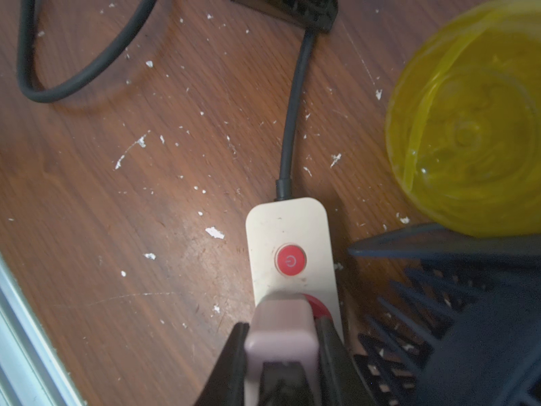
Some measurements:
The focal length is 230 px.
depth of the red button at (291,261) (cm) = 10.8
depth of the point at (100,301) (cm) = 15.5
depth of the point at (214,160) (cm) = 14.4
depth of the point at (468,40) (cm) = 7.1
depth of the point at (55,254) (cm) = 16.0
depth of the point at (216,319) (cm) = 14.3
